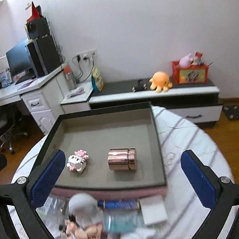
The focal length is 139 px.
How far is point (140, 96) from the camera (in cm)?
111.5
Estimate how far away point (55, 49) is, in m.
1.206
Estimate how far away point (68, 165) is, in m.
0.281
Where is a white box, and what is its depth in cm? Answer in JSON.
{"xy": [152, 209], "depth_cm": 18.0}
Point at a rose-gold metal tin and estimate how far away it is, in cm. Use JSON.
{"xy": [121, 158], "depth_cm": 25.0}
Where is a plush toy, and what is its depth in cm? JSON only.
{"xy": [84, 207], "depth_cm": 17.1}
